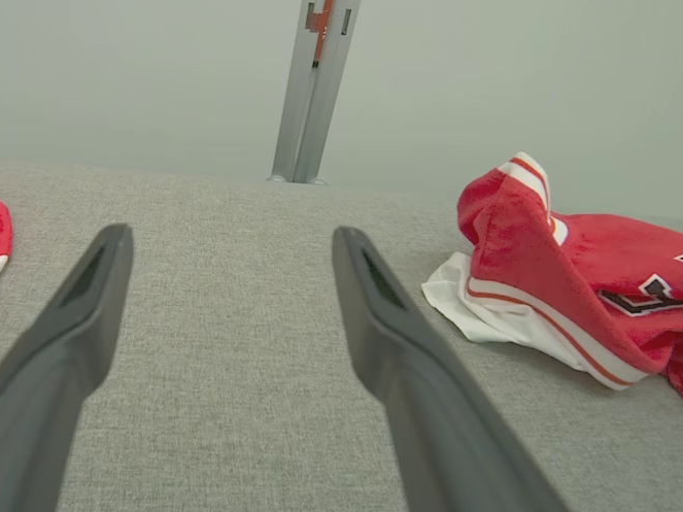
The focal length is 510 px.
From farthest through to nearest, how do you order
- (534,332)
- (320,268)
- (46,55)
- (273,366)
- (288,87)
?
(288,87)
(46,55)
(320,268)
(534,332)
(273,366)

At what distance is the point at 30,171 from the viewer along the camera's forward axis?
388 millimetres

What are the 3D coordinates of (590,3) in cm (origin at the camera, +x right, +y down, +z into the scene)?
(35.1, -36.2, 78.4)

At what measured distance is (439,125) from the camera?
2.711 ft

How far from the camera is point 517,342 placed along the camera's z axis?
32.7cm

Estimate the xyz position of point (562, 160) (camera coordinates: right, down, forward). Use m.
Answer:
(0.357, -0.162, 0.926)

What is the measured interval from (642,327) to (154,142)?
61.9 cm

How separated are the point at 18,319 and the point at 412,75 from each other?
0.666m

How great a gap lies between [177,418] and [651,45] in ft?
2.987

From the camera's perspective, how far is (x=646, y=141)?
0.948 meters

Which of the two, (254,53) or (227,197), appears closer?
(227,197)

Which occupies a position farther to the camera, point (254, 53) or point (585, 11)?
point (585, 11)

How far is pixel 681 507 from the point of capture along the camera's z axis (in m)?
0.277

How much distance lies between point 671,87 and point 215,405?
93.8 centimetres

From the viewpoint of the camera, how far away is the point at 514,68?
80.7 centimetres

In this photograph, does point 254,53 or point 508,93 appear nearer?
point 254,53

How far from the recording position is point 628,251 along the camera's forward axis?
357mm

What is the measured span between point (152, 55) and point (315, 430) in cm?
58.5

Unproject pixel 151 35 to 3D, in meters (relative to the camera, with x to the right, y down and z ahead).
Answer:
(-0.251, -0.300, 0.625)

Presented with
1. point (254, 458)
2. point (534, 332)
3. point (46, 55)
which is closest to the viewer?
point (254, 458)

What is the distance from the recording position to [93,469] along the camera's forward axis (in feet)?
0.654

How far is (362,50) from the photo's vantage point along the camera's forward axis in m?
0.728

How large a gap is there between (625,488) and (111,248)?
0.907ft
